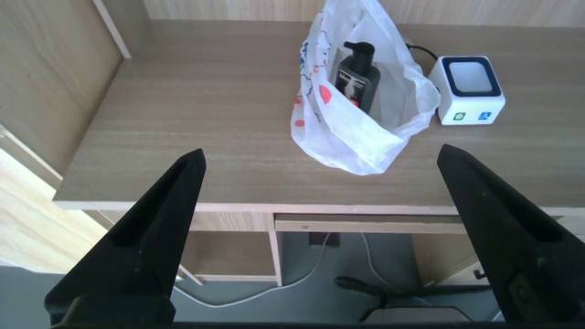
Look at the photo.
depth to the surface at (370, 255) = 107.8 centimetres
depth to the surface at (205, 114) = 51.8 centimetres
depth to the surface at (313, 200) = 42.9 centimetres
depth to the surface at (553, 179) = 46.2 centimetres
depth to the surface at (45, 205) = 53.4 centimetres
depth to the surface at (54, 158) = 46.1 centimetres
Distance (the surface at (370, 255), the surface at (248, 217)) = 71.5 centimetres
